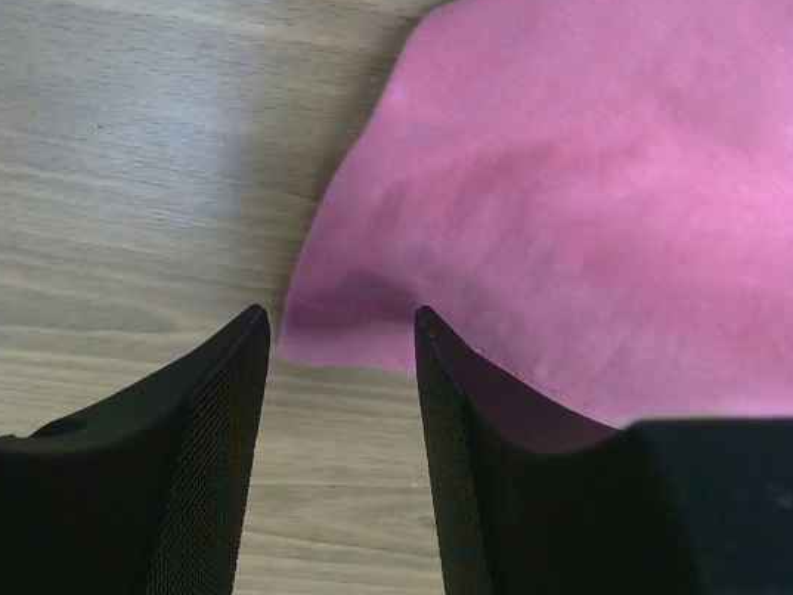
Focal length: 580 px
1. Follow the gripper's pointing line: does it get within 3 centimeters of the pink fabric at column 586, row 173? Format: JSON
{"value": false}
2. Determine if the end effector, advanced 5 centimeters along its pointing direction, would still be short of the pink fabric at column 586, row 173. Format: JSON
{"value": false}
